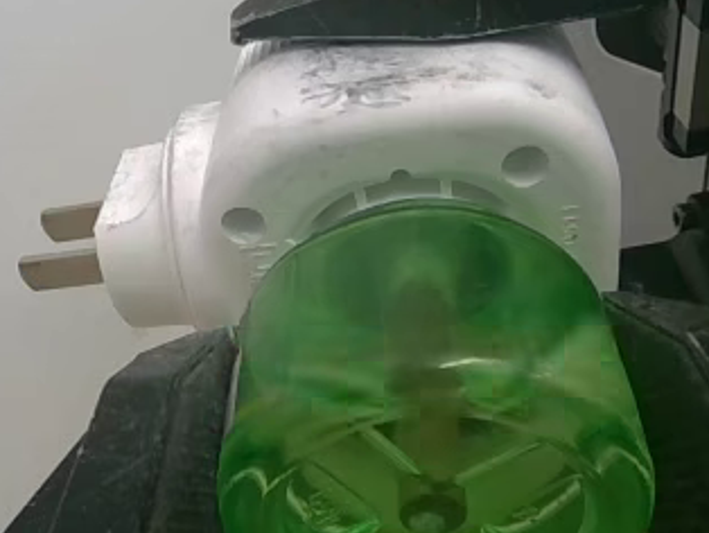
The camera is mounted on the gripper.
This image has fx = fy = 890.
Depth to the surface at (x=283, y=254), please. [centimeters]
10.3 centimeters
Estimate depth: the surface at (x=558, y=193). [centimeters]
9.8 centimeters
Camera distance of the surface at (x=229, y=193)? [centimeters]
9.9 centimeters
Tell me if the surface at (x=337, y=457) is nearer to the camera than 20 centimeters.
yes
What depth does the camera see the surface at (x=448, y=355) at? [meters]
0.079 meters
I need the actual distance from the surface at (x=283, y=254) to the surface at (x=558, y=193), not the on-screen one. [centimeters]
3.1 centimeters
